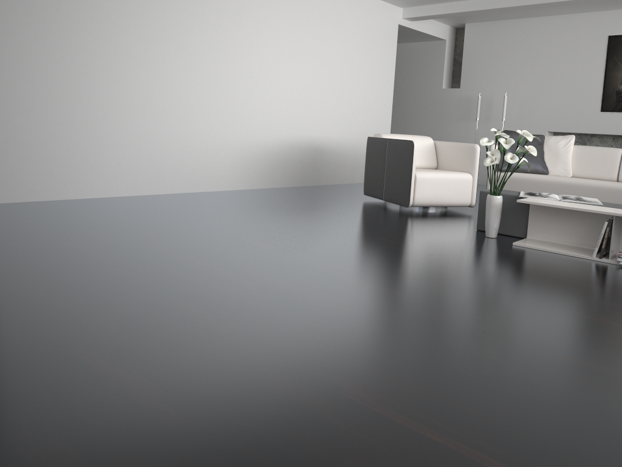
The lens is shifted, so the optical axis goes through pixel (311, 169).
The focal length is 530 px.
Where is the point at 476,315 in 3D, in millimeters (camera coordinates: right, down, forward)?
(677, 596, 2186)

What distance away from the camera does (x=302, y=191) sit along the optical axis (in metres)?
5.95

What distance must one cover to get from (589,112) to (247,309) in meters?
6.68

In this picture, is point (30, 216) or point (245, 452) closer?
point (245, 452)

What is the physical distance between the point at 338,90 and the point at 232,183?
199cm

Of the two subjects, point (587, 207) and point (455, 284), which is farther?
point (587, 207)

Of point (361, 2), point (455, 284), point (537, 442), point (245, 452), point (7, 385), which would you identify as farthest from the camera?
point (361, 2)

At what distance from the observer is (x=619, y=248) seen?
3.51 m

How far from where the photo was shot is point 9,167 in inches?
161

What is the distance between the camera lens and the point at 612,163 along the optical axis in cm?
544

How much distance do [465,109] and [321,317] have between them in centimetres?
703

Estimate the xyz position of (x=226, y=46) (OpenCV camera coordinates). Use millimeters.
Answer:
(-860, -1254, 5469)

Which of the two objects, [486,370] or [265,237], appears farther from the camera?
[265,237]

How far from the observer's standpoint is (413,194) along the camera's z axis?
486 cm

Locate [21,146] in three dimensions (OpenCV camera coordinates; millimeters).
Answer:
(-2235, -173, 4130)

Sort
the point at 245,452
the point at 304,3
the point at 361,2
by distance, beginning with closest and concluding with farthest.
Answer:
the point at 245,452 < the point at 304,3 < the point at 361,2

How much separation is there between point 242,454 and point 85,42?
4.03m

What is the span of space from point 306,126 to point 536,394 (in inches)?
201

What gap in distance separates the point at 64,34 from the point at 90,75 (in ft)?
1.21

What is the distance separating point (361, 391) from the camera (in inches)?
58.5

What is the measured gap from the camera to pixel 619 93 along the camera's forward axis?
7.00 meters

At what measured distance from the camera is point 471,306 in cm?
229

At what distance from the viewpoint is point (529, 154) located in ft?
18.6
